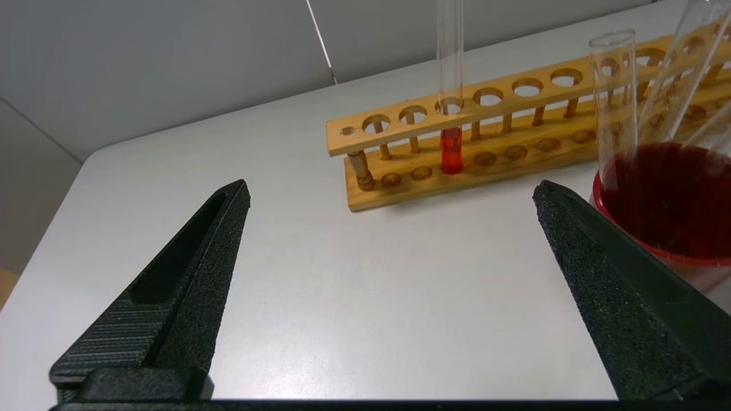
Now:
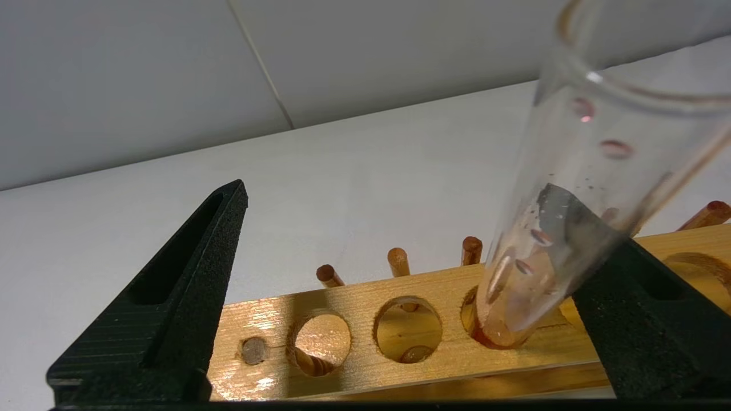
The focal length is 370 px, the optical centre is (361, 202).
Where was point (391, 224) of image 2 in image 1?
hidden
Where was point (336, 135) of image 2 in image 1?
[366, 84]
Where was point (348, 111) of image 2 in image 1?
[372, 71]
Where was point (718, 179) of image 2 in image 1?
hidden
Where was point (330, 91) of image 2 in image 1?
[362, 57]
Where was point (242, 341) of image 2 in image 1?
[342, 129]
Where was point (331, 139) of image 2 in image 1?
[363, 86]
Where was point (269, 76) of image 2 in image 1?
[325, 47]
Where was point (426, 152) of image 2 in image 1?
[423, 87]
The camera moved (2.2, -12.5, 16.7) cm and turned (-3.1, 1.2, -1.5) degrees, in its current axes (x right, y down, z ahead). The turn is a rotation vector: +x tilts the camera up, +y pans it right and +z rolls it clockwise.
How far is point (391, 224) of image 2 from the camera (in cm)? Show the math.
In image 1: hidden, so can't triangulate
Depth ≈ 24.6 cm
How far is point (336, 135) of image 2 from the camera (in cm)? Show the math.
In image 1: (366, 84)
Lens distortion: small
Without the rotation = (366, 84) rotated by (3.1, -1.2, 1.5) degrees = (362, 62)
Parallax in y = 62 - 135 = -73 px
Pixels from centre = 62 - 202 = -140 px
Depth = (focal length × move down - pixels from centre × move ahead) / parallax = (370 × (-12.5) - (-140) × 16.7) / (-73) = (-4625 - (-2338)) / (-73) = -2287 / (-73) = 31.3 cm
